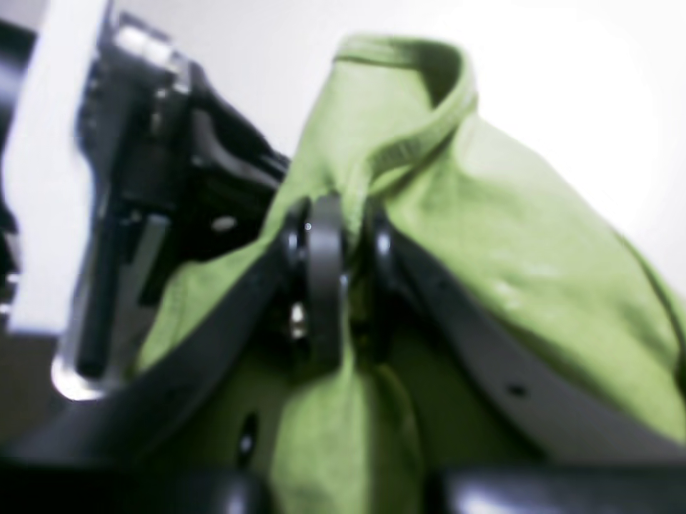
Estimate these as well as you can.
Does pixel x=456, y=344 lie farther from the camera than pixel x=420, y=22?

No

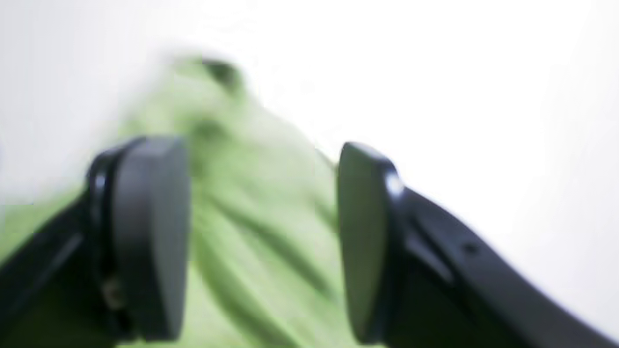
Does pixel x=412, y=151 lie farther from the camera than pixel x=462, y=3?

No

